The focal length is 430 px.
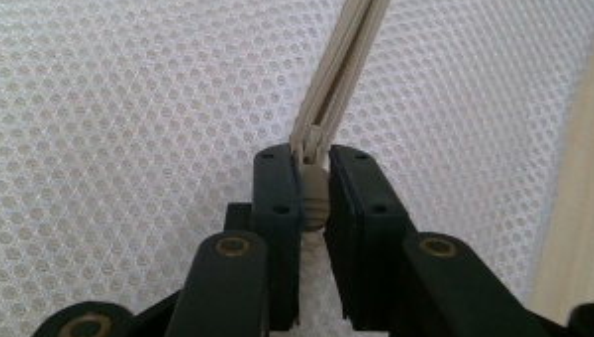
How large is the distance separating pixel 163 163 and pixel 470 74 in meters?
0.105

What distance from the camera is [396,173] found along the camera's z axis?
0.134m

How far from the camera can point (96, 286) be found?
0.340 ft

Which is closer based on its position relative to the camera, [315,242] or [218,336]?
[218,336]

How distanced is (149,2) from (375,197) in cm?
9.4

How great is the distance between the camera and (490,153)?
0.144 metres

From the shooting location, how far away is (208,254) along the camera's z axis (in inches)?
2.71

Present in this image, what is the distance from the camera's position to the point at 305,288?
11.0 cm

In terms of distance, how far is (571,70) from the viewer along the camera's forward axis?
0.162 metres

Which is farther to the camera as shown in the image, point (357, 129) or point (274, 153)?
point (357, 129)

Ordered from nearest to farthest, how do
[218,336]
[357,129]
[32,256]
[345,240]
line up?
[218,336], [345,240], [32,256], [357,129]

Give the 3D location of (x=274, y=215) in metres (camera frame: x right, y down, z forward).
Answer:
(-0.004, 0.008, 0.077)

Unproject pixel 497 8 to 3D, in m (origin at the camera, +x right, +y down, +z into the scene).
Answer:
(0.072, -0.057, 0.158)

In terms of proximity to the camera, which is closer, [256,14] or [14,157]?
[14,157]

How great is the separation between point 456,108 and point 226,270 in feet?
0.350

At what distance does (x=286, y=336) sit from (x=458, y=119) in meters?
0.087

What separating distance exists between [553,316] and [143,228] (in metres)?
0.128

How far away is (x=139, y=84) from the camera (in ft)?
0.406

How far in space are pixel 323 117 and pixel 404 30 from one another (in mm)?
49

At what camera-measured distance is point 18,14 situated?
0.395 ft

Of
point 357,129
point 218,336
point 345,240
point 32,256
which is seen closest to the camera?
point 218,336

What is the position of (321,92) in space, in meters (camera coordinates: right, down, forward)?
(0.007, -0.022, 0.127)

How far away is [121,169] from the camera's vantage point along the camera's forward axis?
11.7cm
